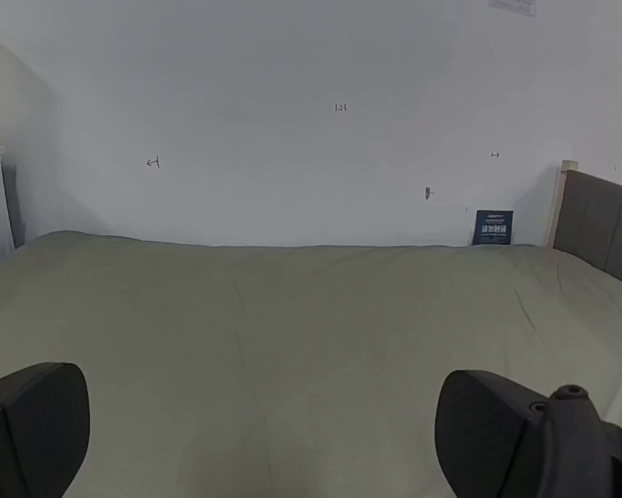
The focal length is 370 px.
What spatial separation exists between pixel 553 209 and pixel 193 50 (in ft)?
4.920

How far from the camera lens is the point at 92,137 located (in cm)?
110.8

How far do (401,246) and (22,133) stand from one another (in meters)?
1.498

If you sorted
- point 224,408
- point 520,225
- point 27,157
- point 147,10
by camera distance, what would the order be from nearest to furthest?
1. point 224,408
2. point 147,10
3. point 27,157
4. point 520,225

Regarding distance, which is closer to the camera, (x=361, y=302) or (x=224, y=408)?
(x=224, y=408)

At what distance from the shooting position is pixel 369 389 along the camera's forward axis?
0.605 m

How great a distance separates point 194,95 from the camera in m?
1.093

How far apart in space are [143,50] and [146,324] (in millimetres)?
910

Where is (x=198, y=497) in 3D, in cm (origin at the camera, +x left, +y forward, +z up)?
(13.1, 38.7, -32.1)

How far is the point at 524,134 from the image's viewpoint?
4.020 feet

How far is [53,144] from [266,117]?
82.0 cm

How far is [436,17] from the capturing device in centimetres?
105.4

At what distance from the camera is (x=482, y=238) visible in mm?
1361

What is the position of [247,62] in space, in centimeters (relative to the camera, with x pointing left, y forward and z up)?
(19.6, 107.0, 60.4)

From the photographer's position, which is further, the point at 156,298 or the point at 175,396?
the point at 156,298

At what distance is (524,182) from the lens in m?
1.295

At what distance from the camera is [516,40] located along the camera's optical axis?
3.587 ft

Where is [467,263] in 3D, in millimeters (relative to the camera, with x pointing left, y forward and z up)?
(-506, 1131, -55)

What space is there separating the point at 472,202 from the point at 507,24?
2.268 feet

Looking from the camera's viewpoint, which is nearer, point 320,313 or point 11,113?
point 320,313

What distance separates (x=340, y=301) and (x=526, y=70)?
1117 millimetres

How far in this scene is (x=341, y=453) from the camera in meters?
0.478

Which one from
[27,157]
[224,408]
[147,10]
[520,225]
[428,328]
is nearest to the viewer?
[224,408]
